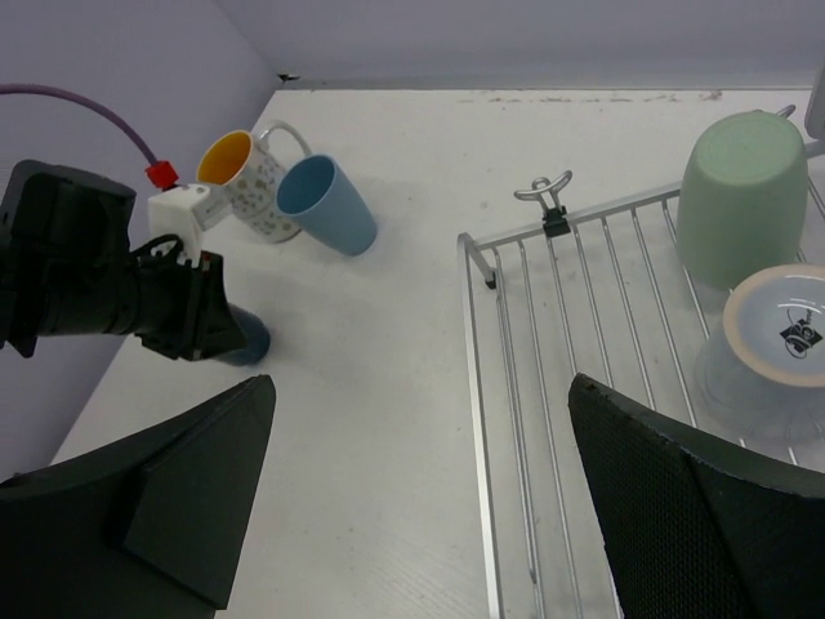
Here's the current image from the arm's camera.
Comparing the dish rack seen at 585,290 with the light blue cup seen at 348,226, the object at greater depth is the light blue cup.
Edge to edge, the light blue cup seen at 348,226 spans 0.07 metres.
At its longest, the light blue cup seen at 348,226 measures roughly 0.12 metres.
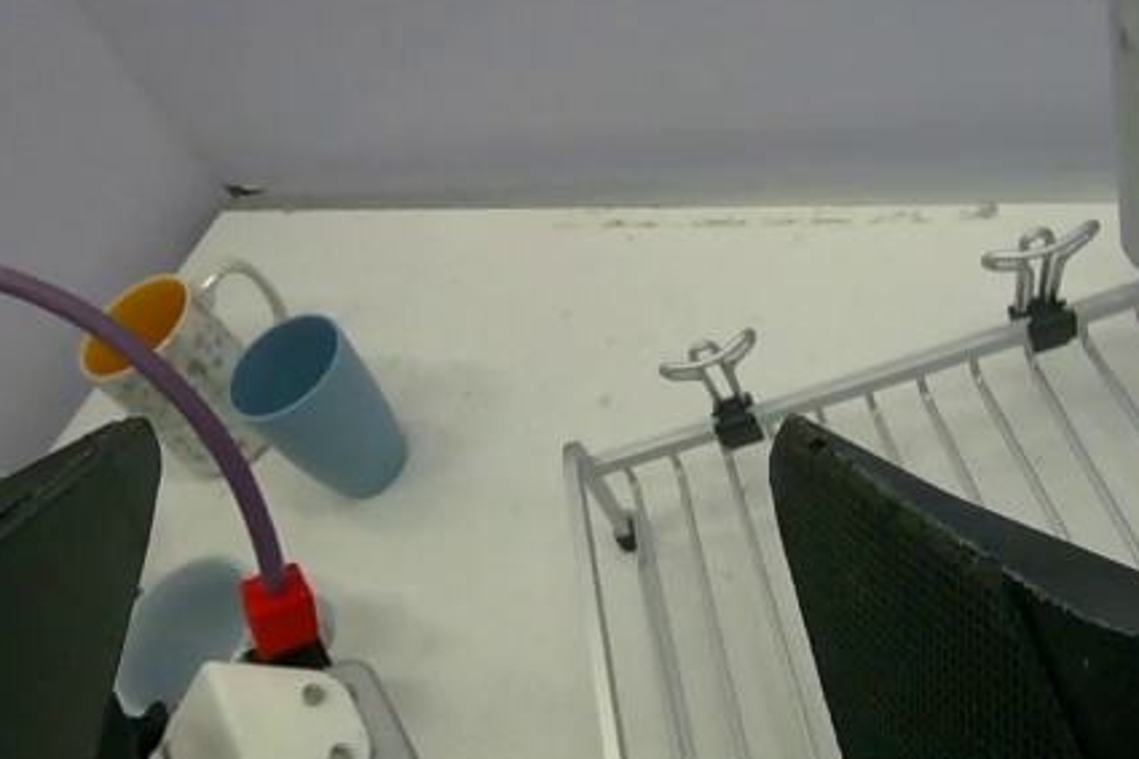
Comparing the light blue cup seen at 357,451 with the dish rack seen at 1121,419, the object at greater depth is the light blue cup.
